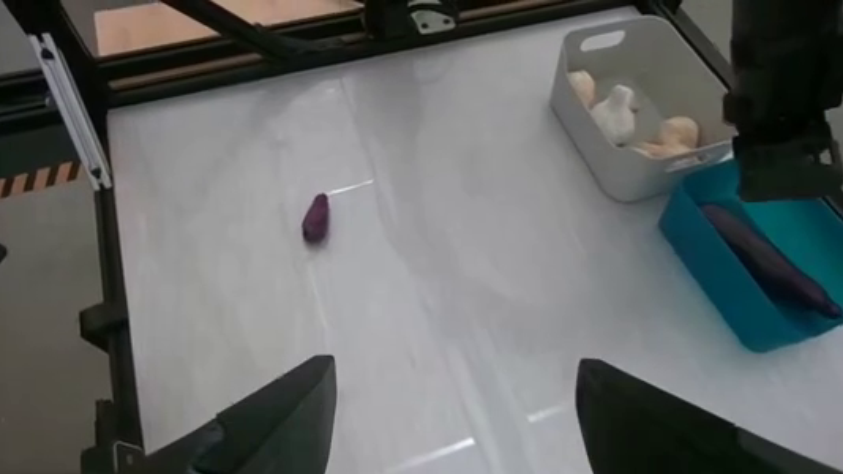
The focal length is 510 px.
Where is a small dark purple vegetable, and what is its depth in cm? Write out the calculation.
Pixel: (318, 215)
Edge pixels: (315, 196), (315, 242)
Size in the image = 242 - 196 = 46 px
Actual size ≈ 4.9 cm
Distance from the camera = focal length × actual size / size in the image = 510 × 4.9 / 46 = 54.3 cm
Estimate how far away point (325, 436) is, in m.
0.10
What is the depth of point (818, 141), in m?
0.33
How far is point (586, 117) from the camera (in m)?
0.56
